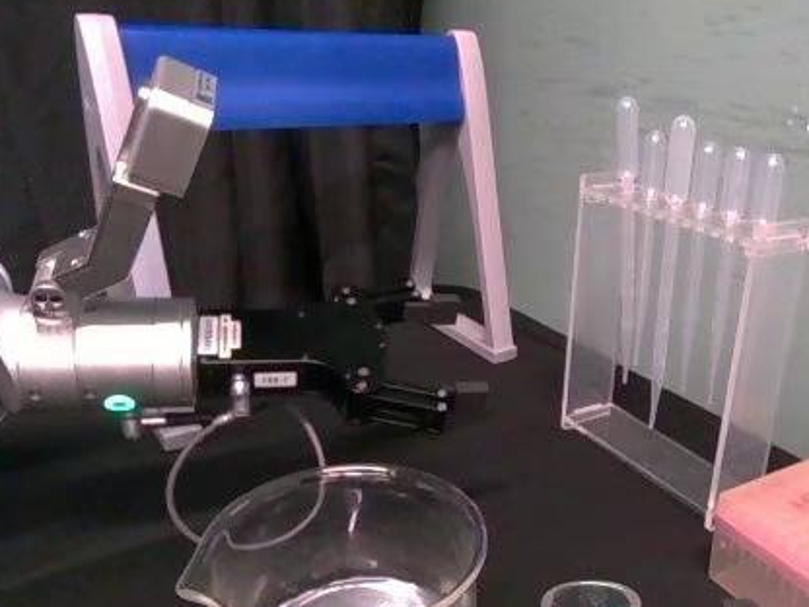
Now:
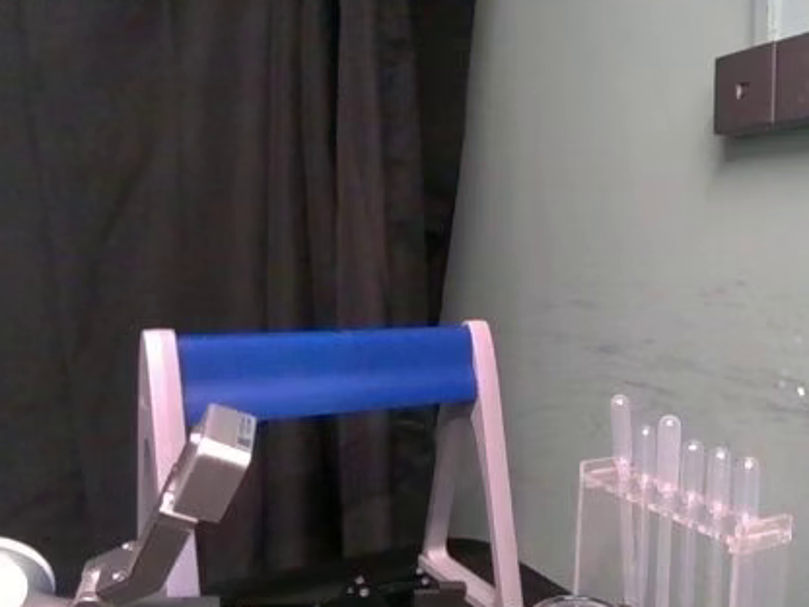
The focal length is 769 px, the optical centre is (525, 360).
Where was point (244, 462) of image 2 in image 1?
[204, 123]
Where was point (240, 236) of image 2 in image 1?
out of view
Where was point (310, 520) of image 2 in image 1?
[288, 272]
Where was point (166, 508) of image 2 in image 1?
[120, 178]
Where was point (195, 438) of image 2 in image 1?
[144, 93]
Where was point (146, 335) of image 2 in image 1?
[81, 20]
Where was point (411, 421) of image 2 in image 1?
[390, 163]
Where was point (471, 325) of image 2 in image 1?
[457, 35]
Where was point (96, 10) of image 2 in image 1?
out of view
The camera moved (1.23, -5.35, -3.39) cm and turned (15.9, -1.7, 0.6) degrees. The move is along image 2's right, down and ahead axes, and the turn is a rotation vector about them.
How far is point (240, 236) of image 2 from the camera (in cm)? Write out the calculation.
In image 1: out of view, so can't triangulate
Depth by eye ≈ 114.2 cm
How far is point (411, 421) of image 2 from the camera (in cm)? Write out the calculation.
In image 1: (390, 163)
Lens distortion: small
Corrected for the turn = (390, 163) rotated by (-15.9, 1.7, -0.6) degrees = (416, 382)
Parallax in y = 382 - 421 = -39 px
Pixels from centre = 382 - 360 = 22 px
Depth = (focal length · move down - pixels from centre · move ahead) / parallax = (769 · (-5.35) - 22 · (-3.39)) / (-39) = (-4114.15 - (-74.58)) / (-39) = -4039.57 / (-39) = 103.6 cm
